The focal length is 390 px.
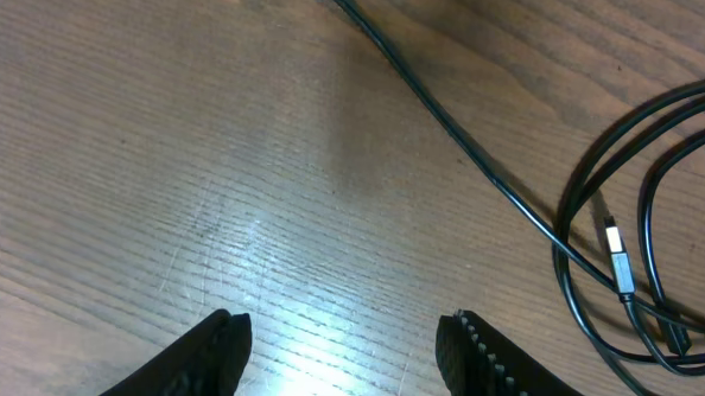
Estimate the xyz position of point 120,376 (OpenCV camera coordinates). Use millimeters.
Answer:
(-127, 98, 207)

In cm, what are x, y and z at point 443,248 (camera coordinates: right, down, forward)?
(4.6, 2.6, 19.8)

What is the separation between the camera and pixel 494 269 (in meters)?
0.201

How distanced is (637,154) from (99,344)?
0.972 ft

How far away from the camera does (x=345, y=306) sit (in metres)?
0.203

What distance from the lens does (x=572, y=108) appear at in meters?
0.187

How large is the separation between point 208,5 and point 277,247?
0.119m

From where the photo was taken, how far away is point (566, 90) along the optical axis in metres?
0.186

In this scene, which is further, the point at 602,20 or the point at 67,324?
the point at 67,324

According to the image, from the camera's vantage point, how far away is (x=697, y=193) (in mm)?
196

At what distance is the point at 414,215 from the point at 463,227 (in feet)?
0.084

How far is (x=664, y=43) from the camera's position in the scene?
0.183 metres

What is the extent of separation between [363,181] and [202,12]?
10.9 cm

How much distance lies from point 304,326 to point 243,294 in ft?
0.118

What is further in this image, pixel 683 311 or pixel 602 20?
pixel 683 311

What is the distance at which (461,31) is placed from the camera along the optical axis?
0.180 meters

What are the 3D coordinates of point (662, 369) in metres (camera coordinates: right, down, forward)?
(0.171, 0.094, 0.213)

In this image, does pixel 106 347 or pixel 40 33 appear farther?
pixel 106 347

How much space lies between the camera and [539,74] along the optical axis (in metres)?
0.184

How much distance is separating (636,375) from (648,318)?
0.111 feet

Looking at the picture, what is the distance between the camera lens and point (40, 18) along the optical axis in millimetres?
175
